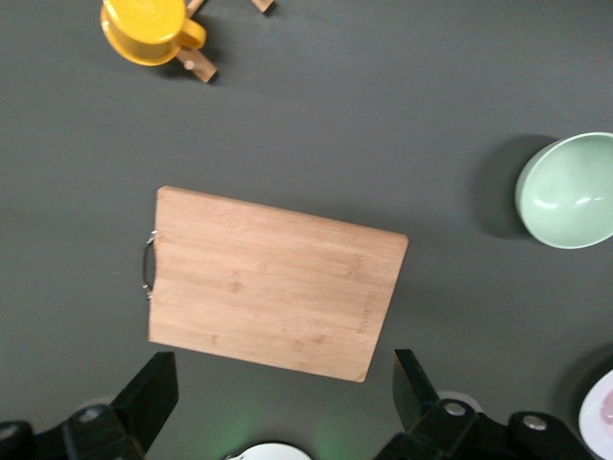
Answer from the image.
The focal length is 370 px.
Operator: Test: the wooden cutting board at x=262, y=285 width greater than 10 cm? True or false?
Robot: true
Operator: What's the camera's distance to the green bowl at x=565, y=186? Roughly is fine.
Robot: Close to 46 cm.
